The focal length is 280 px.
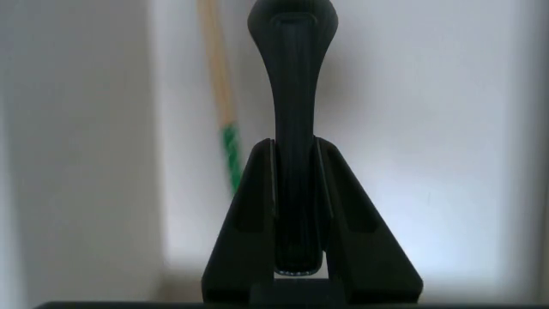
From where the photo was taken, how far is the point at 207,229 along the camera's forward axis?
0.902ft

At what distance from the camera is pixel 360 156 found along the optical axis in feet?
0.817

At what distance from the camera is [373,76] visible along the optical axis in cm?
23.0

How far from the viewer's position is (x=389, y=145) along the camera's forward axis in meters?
0.242

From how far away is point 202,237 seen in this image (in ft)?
0.898

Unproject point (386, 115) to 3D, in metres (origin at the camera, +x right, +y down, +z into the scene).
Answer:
(0.096, -0.032, 0.237)

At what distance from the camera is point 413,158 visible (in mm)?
235

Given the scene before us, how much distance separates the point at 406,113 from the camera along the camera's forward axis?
0.231 m

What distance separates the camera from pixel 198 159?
253 mm

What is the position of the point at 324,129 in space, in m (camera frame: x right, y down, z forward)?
(0.046, -0.022, 0.251)

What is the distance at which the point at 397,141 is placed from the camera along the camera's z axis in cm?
23.9

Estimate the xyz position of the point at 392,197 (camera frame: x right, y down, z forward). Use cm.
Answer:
(10.4, 3.9, 24.4)
